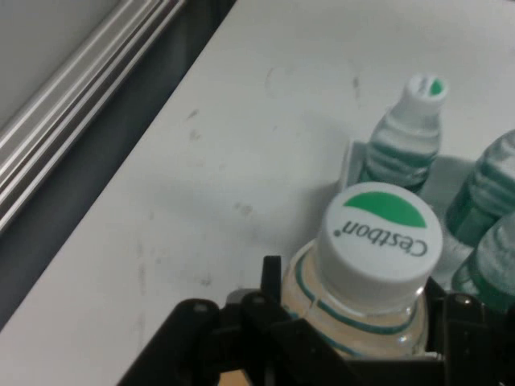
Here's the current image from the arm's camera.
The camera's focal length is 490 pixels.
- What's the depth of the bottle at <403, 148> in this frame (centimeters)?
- 41.4 centimeters
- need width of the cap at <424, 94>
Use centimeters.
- 3.2 centimeters
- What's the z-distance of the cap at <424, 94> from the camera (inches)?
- 14.9 inches
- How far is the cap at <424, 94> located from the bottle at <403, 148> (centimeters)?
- 5.2 centimeters
